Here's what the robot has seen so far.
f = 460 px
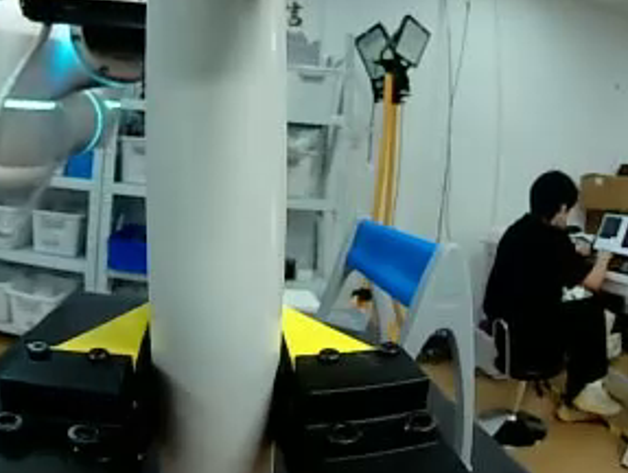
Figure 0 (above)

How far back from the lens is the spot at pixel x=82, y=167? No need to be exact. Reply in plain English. Approximately 2.1 m.
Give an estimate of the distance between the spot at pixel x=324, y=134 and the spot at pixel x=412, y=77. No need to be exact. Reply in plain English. It comes to 0.7 m.
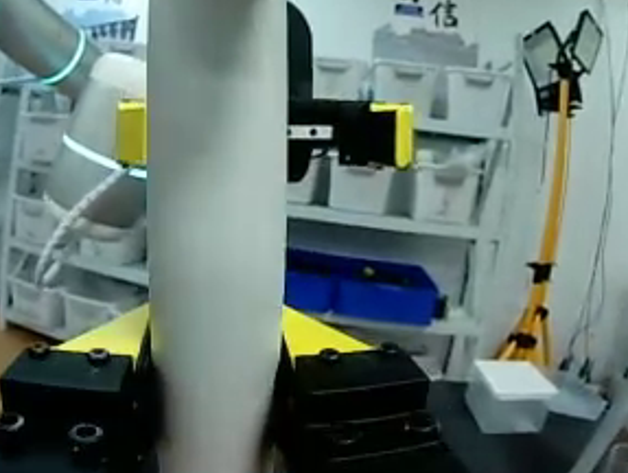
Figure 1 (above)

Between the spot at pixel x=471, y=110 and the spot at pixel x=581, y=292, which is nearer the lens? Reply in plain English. Closer: the spot at pixel x=471, y=110
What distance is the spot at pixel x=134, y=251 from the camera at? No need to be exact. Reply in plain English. The depth is 2.1 m.
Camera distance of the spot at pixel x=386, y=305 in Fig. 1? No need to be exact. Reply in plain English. Around 1.9 m.
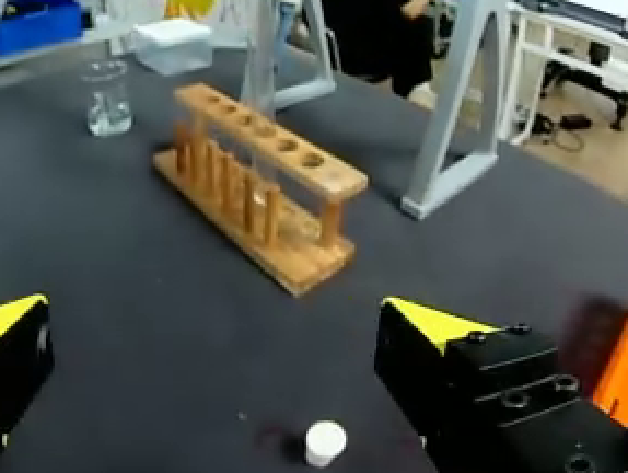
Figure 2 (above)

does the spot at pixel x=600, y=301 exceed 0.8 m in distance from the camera No.
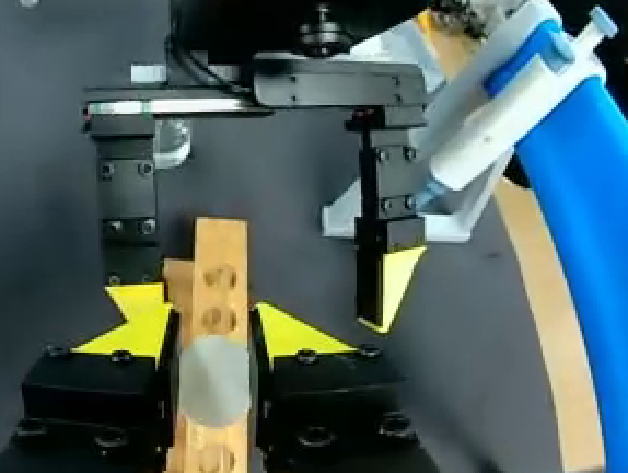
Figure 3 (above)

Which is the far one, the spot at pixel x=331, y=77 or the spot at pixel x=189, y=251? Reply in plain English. Looks like the spot at pixel x=189, y=251.
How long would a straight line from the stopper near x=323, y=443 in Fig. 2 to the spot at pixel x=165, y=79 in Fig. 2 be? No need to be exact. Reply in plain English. About 0.6 m.
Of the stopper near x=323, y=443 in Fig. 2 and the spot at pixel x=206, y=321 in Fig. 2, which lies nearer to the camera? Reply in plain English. Closer: the stopper near x=323, y=443 in Fig. 2
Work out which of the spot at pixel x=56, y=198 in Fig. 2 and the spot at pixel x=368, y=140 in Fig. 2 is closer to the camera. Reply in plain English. The spot at pixel x=56, y=198 in Fig. 2 is closer to the camera.
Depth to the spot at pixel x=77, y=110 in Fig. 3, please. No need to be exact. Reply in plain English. Depth: 0.4 m.
